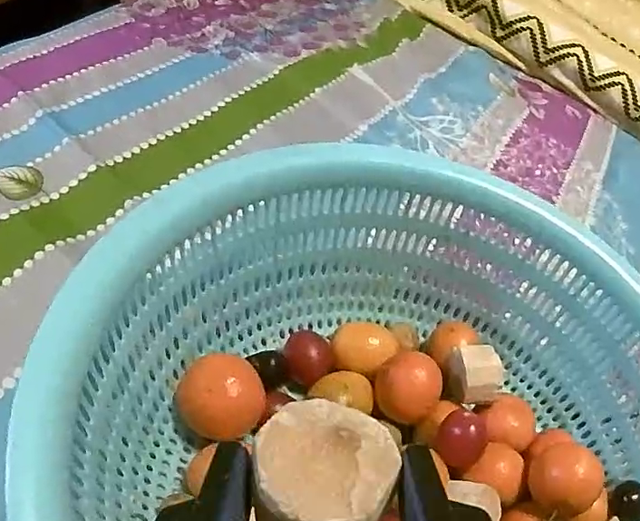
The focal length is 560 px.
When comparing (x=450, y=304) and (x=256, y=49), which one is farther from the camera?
(x=256, y=49)

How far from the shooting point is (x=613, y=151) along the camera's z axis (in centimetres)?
62.8

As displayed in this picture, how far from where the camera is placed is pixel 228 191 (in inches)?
10.21

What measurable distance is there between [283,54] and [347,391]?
39.8 cm

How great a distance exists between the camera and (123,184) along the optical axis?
1.252 ft

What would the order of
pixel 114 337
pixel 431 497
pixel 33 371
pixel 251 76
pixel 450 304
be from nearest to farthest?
pixel 431 497
pixel 33 371
pixel 114 337
pixel 450 304
pixel 251 76

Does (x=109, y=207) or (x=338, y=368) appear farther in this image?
(x=109, y=207)

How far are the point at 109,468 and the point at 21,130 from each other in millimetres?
312

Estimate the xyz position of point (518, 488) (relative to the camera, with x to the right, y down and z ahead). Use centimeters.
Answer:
(10.4, 11.7, 26.1)

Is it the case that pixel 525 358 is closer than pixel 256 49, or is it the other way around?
pixel 525 358

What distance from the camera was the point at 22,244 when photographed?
322mm

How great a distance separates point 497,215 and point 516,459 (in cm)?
13.9

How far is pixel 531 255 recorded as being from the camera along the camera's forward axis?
1.041 feet

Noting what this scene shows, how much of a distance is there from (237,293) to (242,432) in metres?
0.072

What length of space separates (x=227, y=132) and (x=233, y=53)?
5.79 inches

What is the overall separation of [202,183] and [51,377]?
11.6 centimetres

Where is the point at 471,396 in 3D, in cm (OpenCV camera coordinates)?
(8.3, 7.3, 29.1)

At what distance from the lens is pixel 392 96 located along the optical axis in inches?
21.72

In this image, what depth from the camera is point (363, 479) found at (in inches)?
4.18

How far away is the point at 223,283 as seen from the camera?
0.280 metres

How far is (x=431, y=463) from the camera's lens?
0.107 meters

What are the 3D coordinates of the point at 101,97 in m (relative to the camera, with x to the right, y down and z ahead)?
(-0.189, -0.145, 0.448)

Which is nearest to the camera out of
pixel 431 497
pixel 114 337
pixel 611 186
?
pixel 431 497
